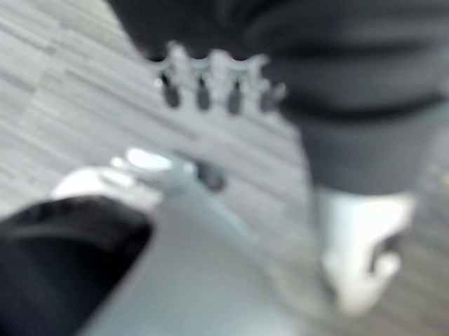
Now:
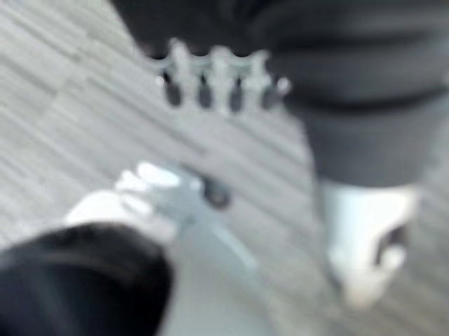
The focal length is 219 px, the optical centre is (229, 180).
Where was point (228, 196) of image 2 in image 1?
[223, 178]
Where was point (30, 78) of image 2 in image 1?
[6, 76]
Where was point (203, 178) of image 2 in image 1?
[197, 162]
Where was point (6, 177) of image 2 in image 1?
out of view
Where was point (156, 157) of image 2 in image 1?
[146, 146]
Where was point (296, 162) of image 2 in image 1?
[286, 137]
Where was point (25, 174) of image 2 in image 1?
[15, 176]
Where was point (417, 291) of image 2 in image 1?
[410, 250]
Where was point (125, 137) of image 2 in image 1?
[111, 128]
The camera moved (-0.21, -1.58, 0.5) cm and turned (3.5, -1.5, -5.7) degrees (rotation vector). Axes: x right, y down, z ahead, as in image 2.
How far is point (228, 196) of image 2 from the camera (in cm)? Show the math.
Match in image 1: (223, 178)
Lens distortion: small
Corrected for the turn = (223, 178) rotated by (-3.5, 1.5, 5.7) degrees = (228, 191)
Disparity in y = 191 − 196 = -5 px, too small to triangulate
Depth ≈ 59.7 cm
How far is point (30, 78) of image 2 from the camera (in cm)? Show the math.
Match in image 1: (6, 76)
Lens distortion: small
Corrected for the turn = (6, 76) rotated by (-3.5, 1.5, 5.7) degrees = (34, 74)
Disparity in x = 34 − 30 = 4 px, too small to triangulate
Depth ≈ 60.2 cm
